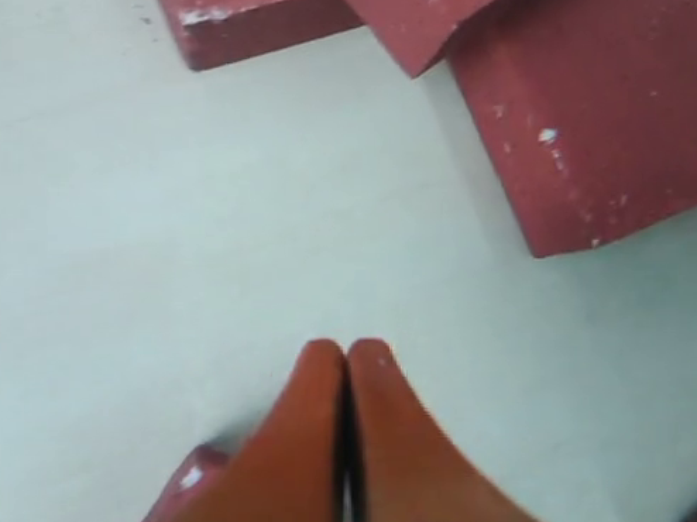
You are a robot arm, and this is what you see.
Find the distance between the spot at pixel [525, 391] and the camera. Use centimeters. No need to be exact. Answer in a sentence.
In this image, the depth of the spot at pixel [525, 391] is roughly 31 centimetres.
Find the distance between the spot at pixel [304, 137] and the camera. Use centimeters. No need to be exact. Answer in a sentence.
In this image, the depth of the spot at pixel [304, 137] is roughly 30 centimetres.
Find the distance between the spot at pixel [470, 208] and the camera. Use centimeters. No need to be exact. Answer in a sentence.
In this image, the depth of the spot at pixel [470, 208] is roughly 31 centimetres.
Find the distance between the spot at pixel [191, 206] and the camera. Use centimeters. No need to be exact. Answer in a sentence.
In this image, the depth of the spot at pixel [191, 206] is roughly 29 centimetres.
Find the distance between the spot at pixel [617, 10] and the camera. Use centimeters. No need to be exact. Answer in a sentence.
In this image, the depth of the spot at pixel [617, 10] is roughly 28 centimetres.
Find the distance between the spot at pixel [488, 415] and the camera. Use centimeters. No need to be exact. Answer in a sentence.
In this image, the depth of the spot at pixel [488, 415] is roughly 30 centimetres.
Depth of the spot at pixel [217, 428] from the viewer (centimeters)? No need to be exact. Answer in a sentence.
The depth of the spot at pixel [217, 428] is 28 centimetres.
